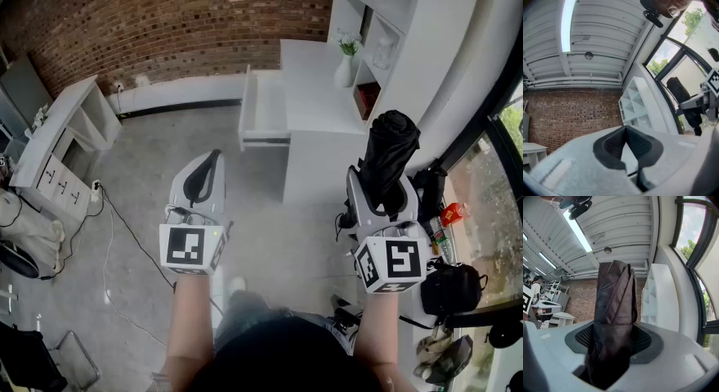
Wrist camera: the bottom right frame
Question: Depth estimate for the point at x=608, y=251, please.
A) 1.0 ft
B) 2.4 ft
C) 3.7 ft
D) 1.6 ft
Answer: C

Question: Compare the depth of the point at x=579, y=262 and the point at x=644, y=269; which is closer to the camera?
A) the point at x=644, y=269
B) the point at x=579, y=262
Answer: A

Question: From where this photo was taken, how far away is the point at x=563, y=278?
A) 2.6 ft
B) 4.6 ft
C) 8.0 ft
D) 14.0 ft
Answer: C

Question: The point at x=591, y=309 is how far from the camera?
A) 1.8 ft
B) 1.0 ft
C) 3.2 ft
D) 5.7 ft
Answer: D

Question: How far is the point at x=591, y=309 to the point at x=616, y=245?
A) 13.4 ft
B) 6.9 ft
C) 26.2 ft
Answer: B

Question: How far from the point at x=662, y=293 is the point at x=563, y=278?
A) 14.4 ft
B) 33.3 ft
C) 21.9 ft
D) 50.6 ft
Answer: A

